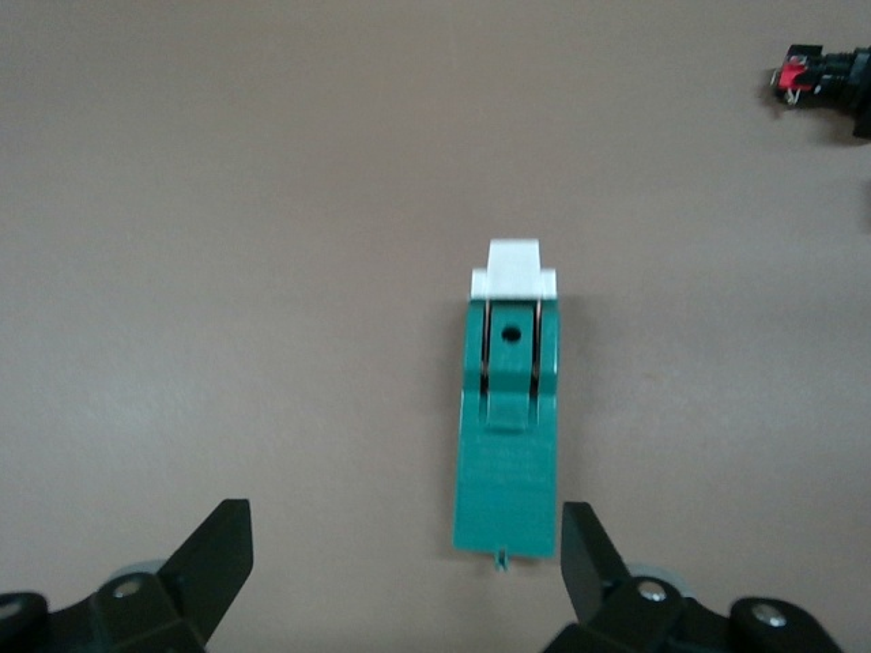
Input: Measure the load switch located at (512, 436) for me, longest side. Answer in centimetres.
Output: Around 14.1 centimetres, longest side.
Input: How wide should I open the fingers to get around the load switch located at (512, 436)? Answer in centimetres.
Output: Close to 4.3 centimetres.
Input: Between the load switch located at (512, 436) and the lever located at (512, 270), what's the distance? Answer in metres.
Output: My estimate is 0.073 metres.
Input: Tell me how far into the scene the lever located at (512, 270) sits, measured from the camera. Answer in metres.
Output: Somewhere near 0.234 metres.
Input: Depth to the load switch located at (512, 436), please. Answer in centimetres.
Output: I'd estimate 23.1 centimetres.
